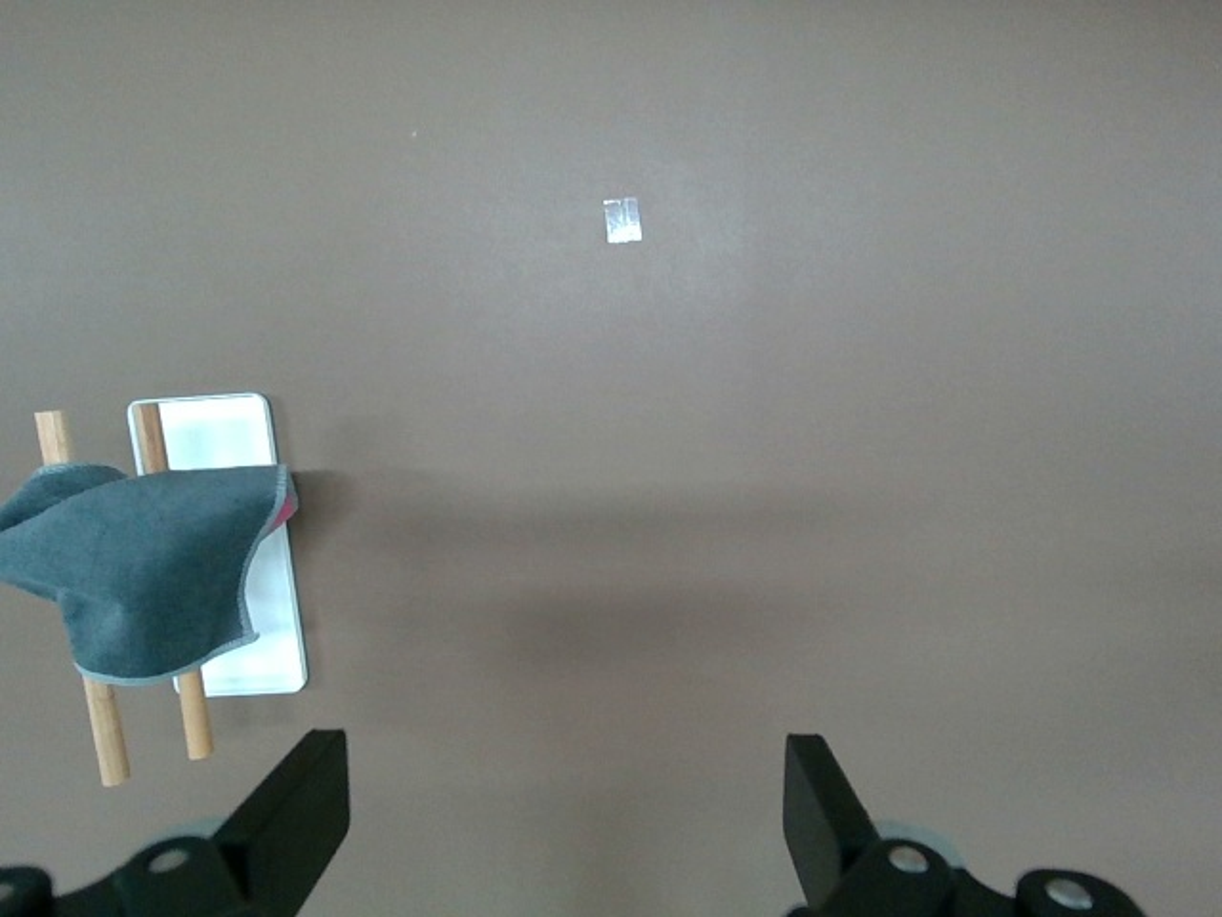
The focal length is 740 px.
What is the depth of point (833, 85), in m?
0.515
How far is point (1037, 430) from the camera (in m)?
0.553
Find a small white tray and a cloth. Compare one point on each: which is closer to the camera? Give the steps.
Small white tray: pixel (214, 430), depth ≈ 56.1 cm
Cloth: pixel (142, 558), depth ≈ 44.0 cm
Comparison: 44.0 < 56.1
Closer: cloth
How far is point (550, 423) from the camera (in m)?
0.561
